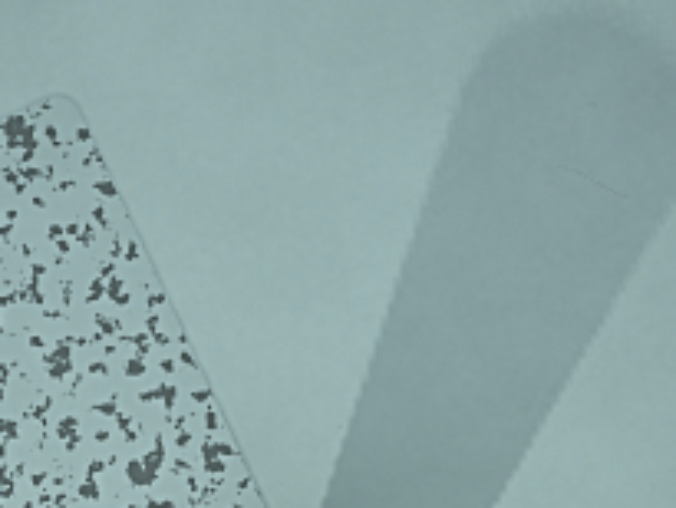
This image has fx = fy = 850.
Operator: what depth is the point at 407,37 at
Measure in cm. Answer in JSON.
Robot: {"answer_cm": 35.5}
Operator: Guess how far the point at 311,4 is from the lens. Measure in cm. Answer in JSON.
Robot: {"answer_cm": 35.2}
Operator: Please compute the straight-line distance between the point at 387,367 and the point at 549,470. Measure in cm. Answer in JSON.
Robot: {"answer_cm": 7.4}
